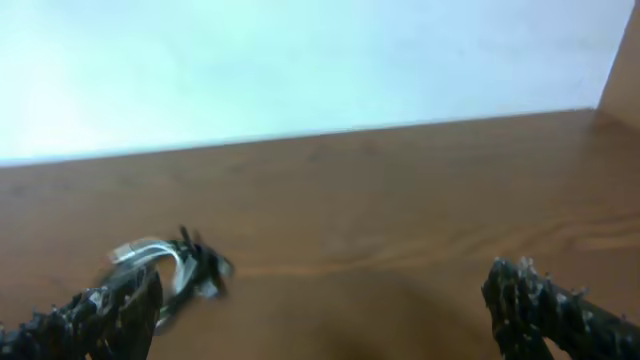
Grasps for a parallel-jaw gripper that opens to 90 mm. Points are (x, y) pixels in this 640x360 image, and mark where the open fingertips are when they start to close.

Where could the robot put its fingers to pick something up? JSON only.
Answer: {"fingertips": [[169, 276], [207, 244]]}

